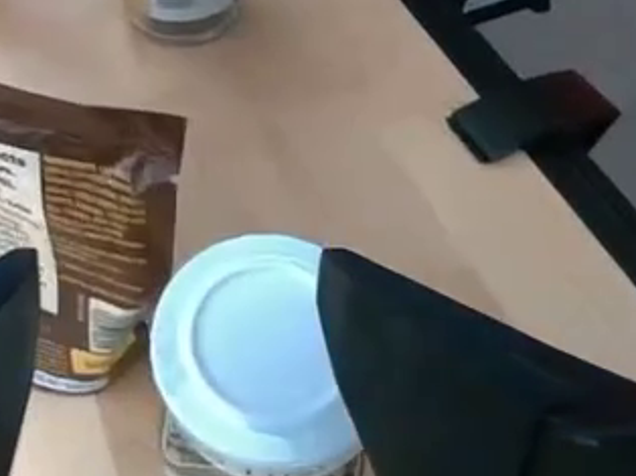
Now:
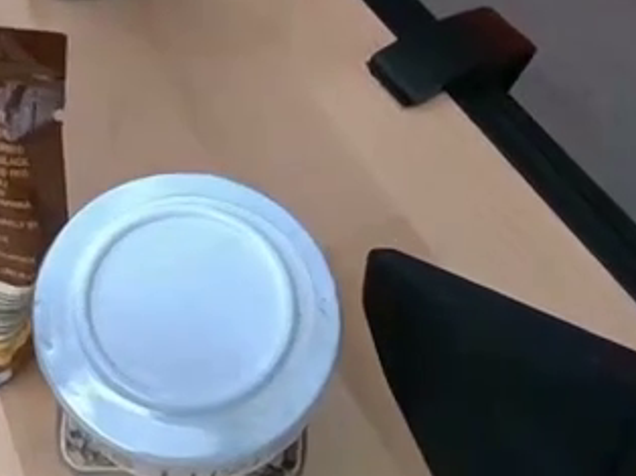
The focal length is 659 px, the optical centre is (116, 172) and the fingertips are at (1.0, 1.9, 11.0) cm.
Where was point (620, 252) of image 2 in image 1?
out of view
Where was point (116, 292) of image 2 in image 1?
[217, 325]
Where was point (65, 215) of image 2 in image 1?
[172, 257]
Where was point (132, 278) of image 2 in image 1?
[230, 315]
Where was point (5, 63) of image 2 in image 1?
[135, 137]
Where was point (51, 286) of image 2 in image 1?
[167, 315]
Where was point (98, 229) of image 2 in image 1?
[204, 276]
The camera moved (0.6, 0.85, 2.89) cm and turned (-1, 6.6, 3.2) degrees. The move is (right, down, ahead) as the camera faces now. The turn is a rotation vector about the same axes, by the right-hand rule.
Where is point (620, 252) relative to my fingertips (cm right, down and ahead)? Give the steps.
Same point in image 1: out of view, so can't triangulate
Estimated depth ≈ 20.2 cm
Right of the camera ≈ 15.7 cm
Down from the camera ≈ 2.5 cm
From the fingertips = (right, down, depth) - fingertips = (15.7, 2.5, 20.2) - (1.0, 1.9, 11.0) = (14.7, 0.6, 9.2) cm
Between the fingers? no
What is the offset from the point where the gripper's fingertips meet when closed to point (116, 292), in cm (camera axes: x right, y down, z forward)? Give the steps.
Same point in image 1: (217, 325)
Lens distortion: small
With the camera's turn undone = (217, 325) rotated by (1, -6.6, -3.2) degrees = (148, 308)
Parallax in x = 148 - 116 = 32 px
Pixels from centre = 148 - 116 = 32 px
Depth = (focal length × move right - pixels from centre × move ahead) / parallax = (659 × 0.6 - 32 × 2.89) / 32 = (395.4 - 92.48) / 32 = 302.92 / 32 = 9.5 cm
Right of the camera = (x - centre x) × depth / focal length = (116 - 116) × 9.5 / 659 = 0.0 cm
Down from the camera = (y - centre y) × depth / focal length = (292 - 172) × 9.5 / 659 = 1.7 cm
From the fingertips = (right, down, depth) - fingertips = (0.0, 1.7, 9.5) - (1.0, 1.9, 11.0) = (-1.0, -0.2, -1.5) cm
Between the fingers? yes
